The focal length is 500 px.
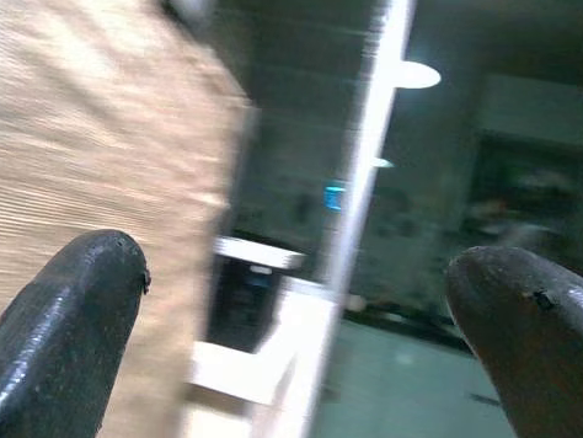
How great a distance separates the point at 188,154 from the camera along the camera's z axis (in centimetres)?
50.7

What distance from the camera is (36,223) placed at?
27.6cm

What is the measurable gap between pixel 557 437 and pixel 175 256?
0.481 m

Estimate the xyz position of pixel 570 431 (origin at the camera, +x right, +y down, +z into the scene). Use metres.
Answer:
(0.039, 0.030, 0.072)

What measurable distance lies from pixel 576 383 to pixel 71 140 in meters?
0.297

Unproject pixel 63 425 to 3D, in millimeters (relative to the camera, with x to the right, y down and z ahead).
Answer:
(-30, 27, 63)

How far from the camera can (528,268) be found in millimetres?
81

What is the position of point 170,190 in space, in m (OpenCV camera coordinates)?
(-0.117, -0.029, 0.471)

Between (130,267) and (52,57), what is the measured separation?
0.231 metres

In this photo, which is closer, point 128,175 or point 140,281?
point 140,281

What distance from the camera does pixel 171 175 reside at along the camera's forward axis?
1.537 ft

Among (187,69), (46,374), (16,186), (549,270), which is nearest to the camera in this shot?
(46,374)

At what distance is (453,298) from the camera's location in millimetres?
98

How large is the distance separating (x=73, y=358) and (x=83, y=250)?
0.068ft

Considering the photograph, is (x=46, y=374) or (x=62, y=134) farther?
(x=62, y=134)

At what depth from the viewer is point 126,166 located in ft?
1.230

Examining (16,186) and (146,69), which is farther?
(146,69)

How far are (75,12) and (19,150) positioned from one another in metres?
0.091

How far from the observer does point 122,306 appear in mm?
86

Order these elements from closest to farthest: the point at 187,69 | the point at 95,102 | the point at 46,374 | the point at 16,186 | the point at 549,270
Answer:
the point at 46,374 → the point at 549,270 → the point at 16,186 → the point at 95,102 → the point at 187,69

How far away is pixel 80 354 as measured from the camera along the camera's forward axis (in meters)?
0.068

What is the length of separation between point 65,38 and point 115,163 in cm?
10.1

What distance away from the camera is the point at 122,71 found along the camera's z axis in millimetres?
346
